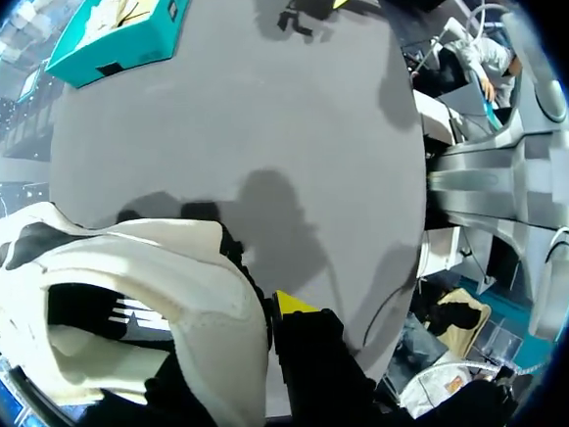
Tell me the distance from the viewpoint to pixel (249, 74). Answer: approx. 34.2 centimeters
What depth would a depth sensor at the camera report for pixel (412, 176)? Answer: approx. 43.7 centimeters
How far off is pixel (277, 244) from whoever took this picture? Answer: approx. 38.6 centimeters
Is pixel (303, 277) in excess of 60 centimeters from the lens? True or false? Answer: false
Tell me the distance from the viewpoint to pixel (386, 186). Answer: approx. 42.2 centimeters
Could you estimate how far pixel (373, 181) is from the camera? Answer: approx. 41.4 centimeters
